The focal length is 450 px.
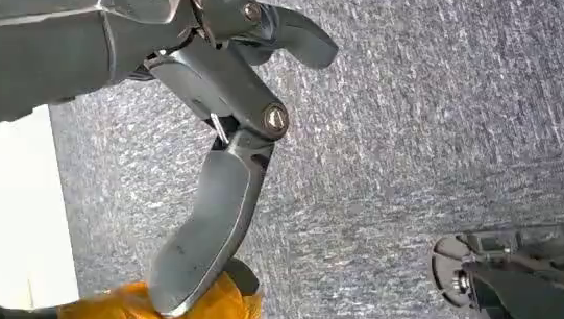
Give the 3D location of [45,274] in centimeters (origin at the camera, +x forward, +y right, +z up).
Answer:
(114.4, -63.1, -30.7)

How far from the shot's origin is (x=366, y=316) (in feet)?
2.26

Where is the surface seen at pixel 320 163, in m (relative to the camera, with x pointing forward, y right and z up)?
(0.721, 0.060, -0.006)

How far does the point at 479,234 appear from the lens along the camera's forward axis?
572mm

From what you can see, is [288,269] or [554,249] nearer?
[554,249]

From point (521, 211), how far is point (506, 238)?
1.47 inches

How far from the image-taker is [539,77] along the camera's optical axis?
0.53 metres

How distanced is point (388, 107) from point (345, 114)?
69mm

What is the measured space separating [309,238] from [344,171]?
0.13 meters

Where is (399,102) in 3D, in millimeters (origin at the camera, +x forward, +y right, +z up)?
(634, 163, 79)

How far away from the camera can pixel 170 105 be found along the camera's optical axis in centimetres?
92.4

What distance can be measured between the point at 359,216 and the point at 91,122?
2.498ft

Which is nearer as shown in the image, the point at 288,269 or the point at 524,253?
the point at 524,253

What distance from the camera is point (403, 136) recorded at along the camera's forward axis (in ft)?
2.08

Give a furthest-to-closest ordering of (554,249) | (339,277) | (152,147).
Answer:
1. (152,147)
2. (339,277)
3. (554,249)

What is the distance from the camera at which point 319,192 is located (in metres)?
0.73

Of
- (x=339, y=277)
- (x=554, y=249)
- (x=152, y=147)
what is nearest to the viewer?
(x=554, y=249)

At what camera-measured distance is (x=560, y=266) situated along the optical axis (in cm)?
51.1

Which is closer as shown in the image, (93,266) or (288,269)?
(288,269)

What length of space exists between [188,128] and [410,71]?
0.46m

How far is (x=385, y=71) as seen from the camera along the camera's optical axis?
2.103ft

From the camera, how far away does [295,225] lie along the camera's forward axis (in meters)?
0.76

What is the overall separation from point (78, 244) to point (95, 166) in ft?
0.82
